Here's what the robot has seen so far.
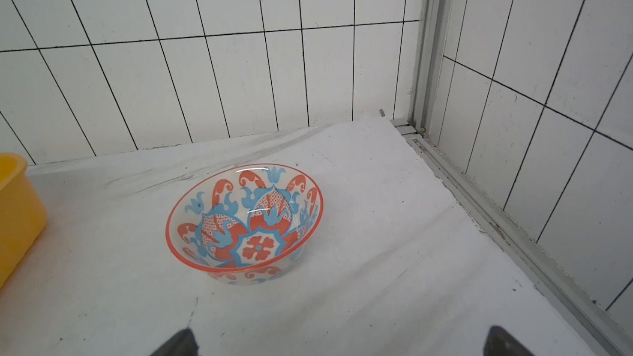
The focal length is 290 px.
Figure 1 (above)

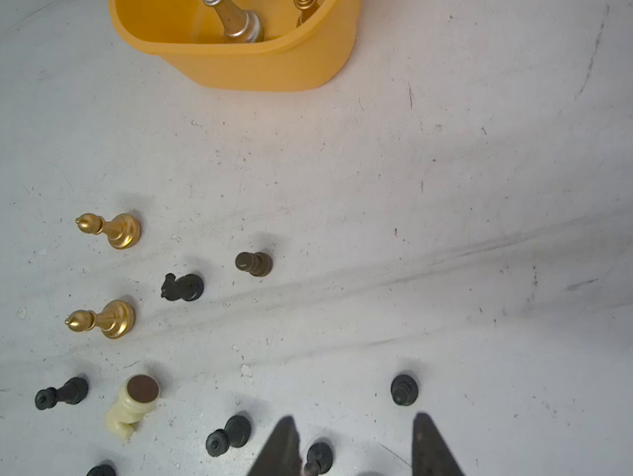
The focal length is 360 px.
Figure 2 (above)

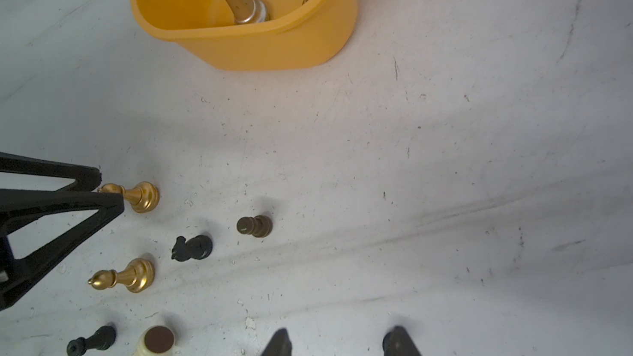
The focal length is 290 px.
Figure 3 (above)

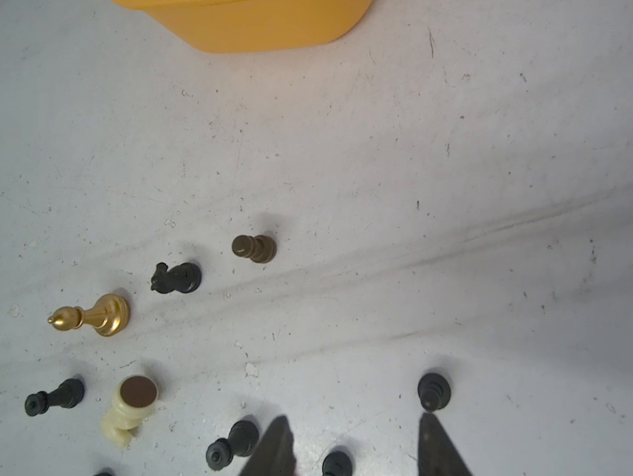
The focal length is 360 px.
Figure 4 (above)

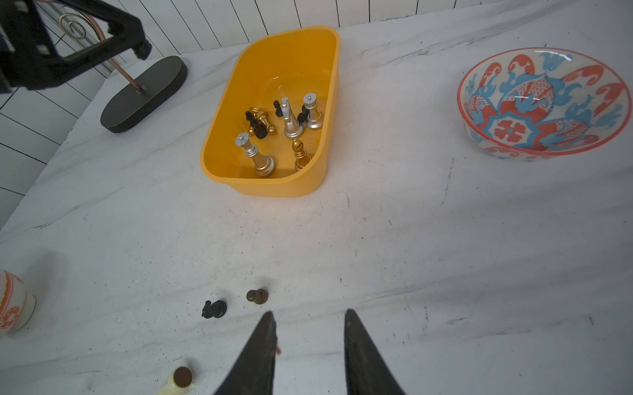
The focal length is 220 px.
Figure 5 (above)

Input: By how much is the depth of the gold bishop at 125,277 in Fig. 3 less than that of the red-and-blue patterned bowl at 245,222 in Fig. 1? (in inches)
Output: 2.3 inches
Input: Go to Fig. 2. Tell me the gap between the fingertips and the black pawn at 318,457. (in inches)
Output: 5.4 inches
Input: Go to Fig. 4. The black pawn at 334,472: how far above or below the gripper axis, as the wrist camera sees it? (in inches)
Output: 3.6 inches down
